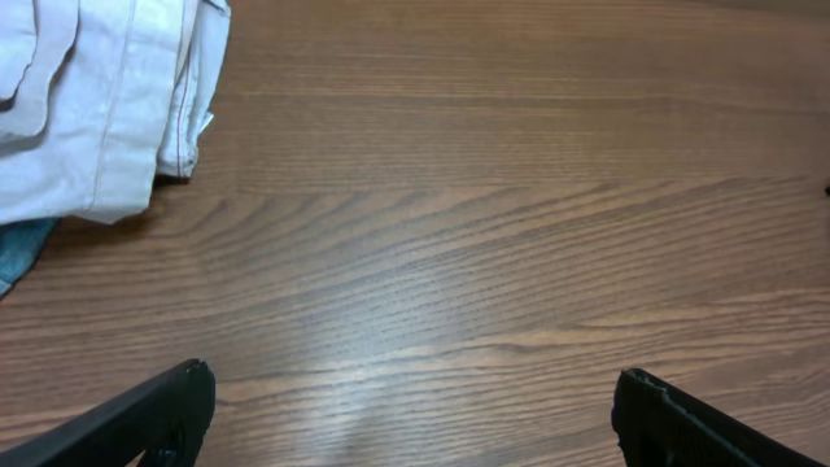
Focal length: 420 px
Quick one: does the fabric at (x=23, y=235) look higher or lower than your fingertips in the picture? higher
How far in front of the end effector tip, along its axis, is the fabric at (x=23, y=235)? about 5.6 inches
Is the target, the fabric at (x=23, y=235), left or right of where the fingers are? left
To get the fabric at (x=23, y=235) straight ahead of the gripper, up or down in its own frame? down
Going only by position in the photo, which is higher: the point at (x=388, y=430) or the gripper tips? the gripper tips
